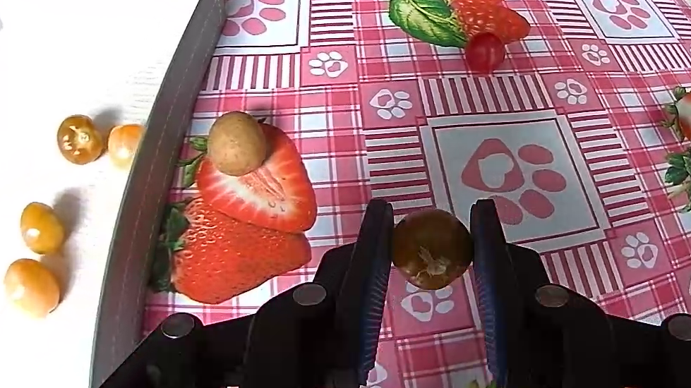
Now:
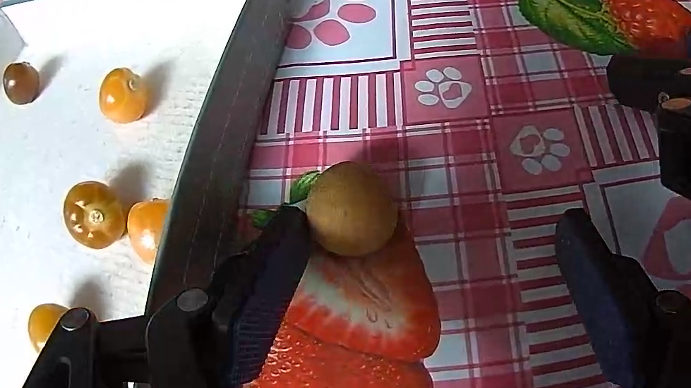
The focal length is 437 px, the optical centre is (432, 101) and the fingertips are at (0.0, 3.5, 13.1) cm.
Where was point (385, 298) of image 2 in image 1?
[281, 193]
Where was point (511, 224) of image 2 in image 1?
[367, 148]
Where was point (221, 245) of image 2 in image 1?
[172, 161]
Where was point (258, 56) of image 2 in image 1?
[204, 37]
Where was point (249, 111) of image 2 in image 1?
[195, 73]
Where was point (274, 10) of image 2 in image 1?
[215, 8]
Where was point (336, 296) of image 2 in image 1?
[248, 192]
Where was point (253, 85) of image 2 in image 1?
[199, 56]
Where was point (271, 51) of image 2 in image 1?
[212, 37]
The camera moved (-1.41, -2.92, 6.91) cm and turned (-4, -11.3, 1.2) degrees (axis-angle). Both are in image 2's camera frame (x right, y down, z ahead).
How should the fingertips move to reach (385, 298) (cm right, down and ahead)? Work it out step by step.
Same point in image 1: (281, 193)
Lens distortion: noticeable, but triangulation still works here
Without the rotation = (281, 193) rotated by (4, 11.3, -1.2) degrees = (375, 160)
Shift in y = 160 - 298 = -138 px
Pixels from centre = 160 - 101 = 59 px
Depth = (focal length * move down - pixels from centre * move ahead) / shift = (437 * (-2.92) - 59 * 6.91) / (-138) = (-1276.04 - 407.69) / (-138) = -1683.73 / (-138) = 12.2 cm
Right of the camera: about -1.4 cm
Down from the camera: about 6.0 cm
Offset = (right, down, depth) - fingertips = (-1.4, 6.0, 12.2) - (0.0, 3.5, 13.1) = (-1.4, 2.5, -0.9) cm
Between the fingers? no
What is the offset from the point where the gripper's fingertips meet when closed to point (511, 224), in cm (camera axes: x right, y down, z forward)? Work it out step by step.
Same point in image 1: (367, 148)
Lens distortion: small
Without the rotation = (367, 148) rotated by (4, 11.3, -1.2) degrees = (454, 117)
Shift in y = 117 - 224 = -107 px
Pixels from centre = 117 - 101 = 16 px
Depth = (focal length * move down - pixels from centre * move ahead) / shift = (437 * (-2.92) - 16 * 6.91) / (-107) = (-1276.04 - 110.56) / (-107) = -1386.6 / (-107) = 13.0 cm
Right of the camera = (x - centre x) * depth / focal length = (511 - 432) * 13.0 / 437 = 2.4 cm
Down from the camera = (y - centre y) * depth / focal length = (224 - 101) * 13.0 / 437 = 3.7 cm
Offset = (right, down, depth) - fingertips = (2.4, 3.7, 13.0) - (0.0, 3.5, 13.1) = (2.4, 0.2, -0.1) cm
Between the fingers? maybe
